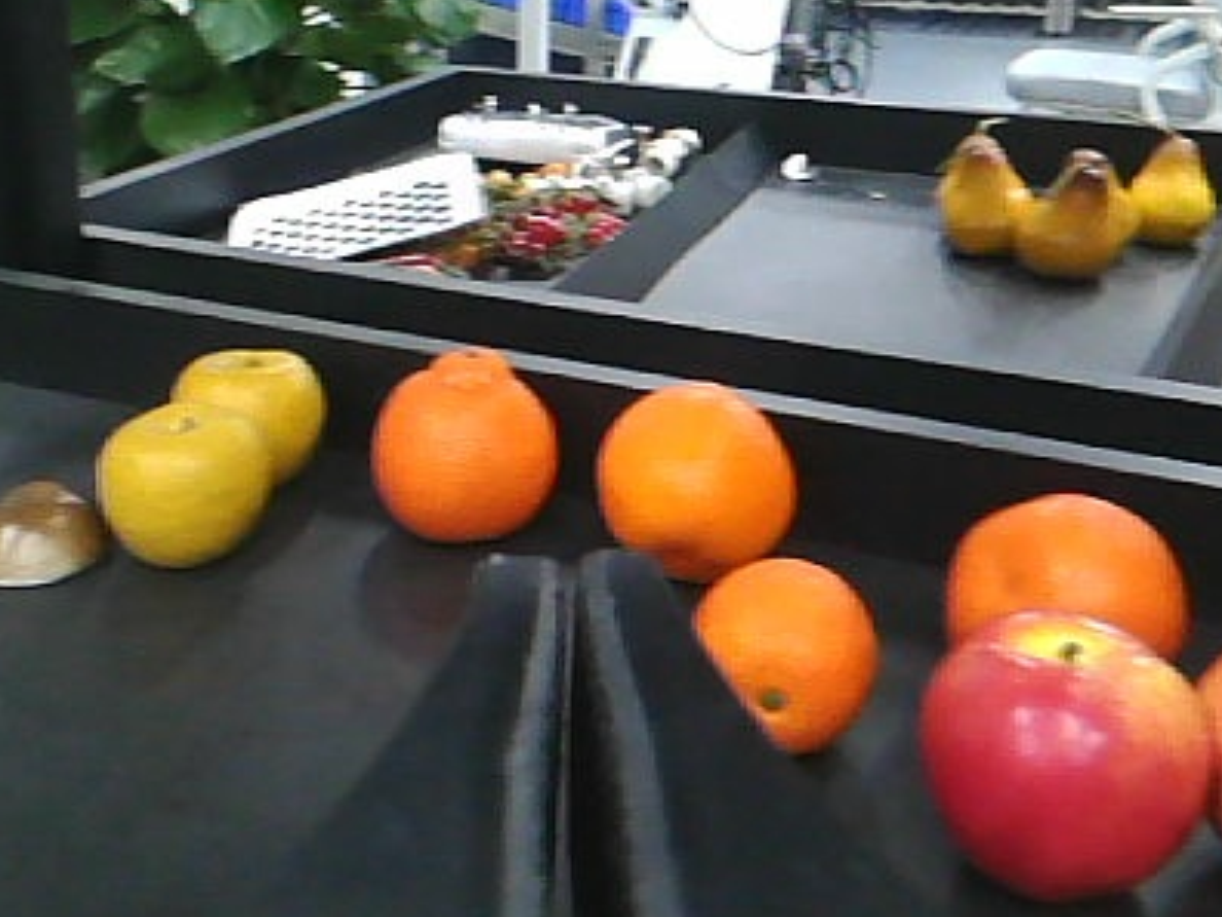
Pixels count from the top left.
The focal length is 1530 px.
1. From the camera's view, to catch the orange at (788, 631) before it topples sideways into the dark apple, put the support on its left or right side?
right
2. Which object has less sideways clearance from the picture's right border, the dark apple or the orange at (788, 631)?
the dark apple
